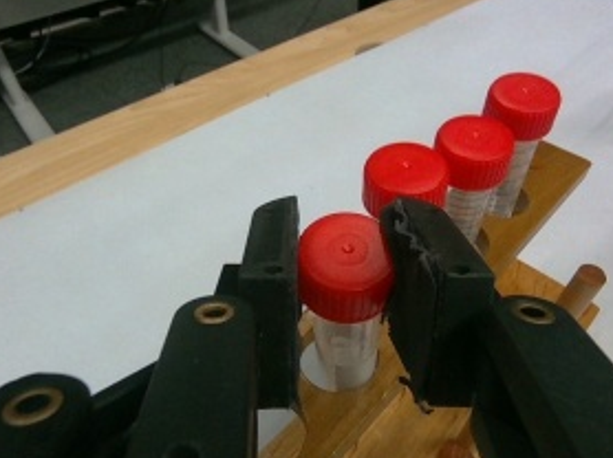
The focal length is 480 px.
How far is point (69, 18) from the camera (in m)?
1.868
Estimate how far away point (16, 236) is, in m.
0.284
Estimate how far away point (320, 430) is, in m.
0.120
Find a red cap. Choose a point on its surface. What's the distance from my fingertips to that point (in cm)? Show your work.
Where the fingertips would meet: pixel (340, 254), depth ≈ 11.4 cm
Red cap: pixel (347, 271), depth ≈ 8.1 cm
Forward = object depth - fingertip depth = 8.1 - 11.4 = -3.3 cm
Right of the fingertips ≈ -0.2 cm
Down from the fingertips ≈ 0.1 cm
Distance = sqrt(forward^2 + right^2 + down^2) = sqrt((-3.3)^2 + (-0.2)^2 + 0.1^2) = 3.3 cm
